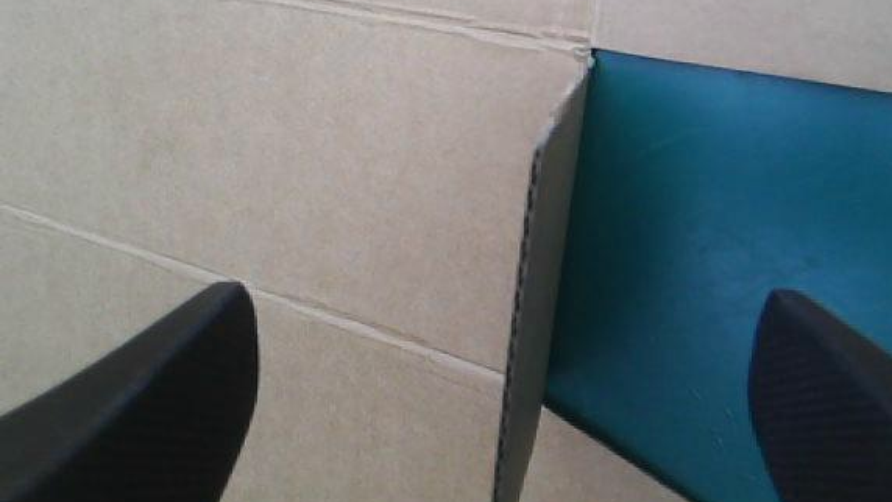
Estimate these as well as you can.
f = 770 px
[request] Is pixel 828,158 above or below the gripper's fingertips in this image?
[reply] Above
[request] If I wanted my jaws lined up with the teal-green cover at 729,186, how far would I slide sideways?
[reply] Right by 5.7 cm
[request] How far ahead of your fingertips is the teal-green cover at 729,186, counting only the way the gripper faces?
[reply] 7.7 cm
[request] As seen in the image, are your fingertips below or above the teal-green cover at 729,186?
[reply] Below
